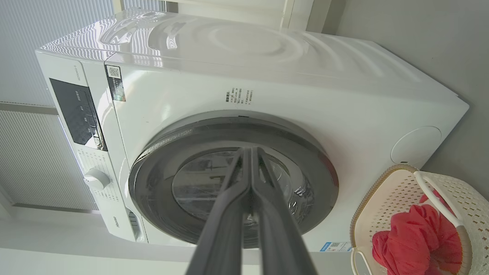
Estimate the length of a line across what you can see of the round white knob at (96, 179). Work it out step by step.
Real size ≈ 5.3 cm
Opposite edges: (88, 170), (104, 187)
Size in pixels = √((104 − 88)² + (187 − 170)²) = 23 px
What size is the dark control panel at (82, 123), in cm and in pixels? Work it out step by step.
Real size ≈ 14.2 cm
Opposite edges: (68, 82), (91, 147)
Size in pixels = √((91 − 68)² + (147 − 82)²) = 69 px
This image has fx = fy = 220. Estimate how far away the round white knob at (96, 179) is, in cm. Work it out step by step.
Depth = focal length × real size / size in pixels = 220 × 5.3 / 23 = 50.7 cm
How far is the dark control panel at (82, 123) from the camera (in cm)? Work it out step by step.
Depth = focal length × real size / size in pixels = 220 × 14.2 / 69 = 45.3 cm
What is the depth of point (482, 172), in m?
0.419
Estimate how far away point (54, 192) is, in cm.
173.6
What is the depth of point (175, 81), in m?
0.388
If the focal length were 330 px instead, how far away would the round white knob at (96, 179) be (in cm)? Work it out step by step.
Depth = focal length × real size / size in pixels = 330 × 5.3 / 23 = 76.0 cm
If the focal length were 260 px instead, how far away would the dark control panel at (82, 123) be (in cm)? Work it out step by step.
Depth = focal length × real size / size in pixels = 260 × 14.2 / 69 = 53.5 cm
